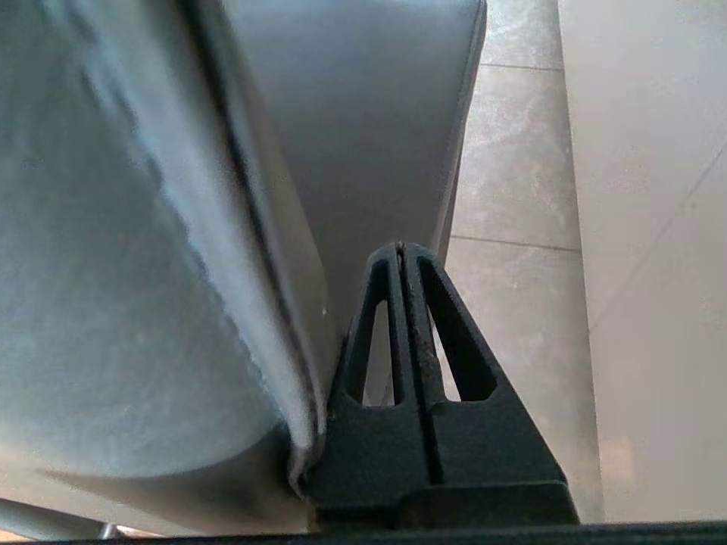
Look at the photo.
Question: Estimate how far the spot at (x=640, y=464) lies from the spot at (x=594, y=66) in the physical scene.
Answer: About 839 mm, straight-line.

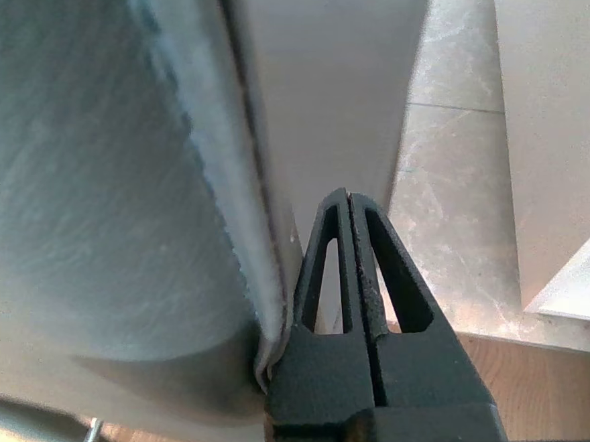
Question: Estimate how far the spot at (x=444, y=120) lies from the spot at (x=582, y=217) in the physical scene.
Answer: About 547 mm, straight-line.

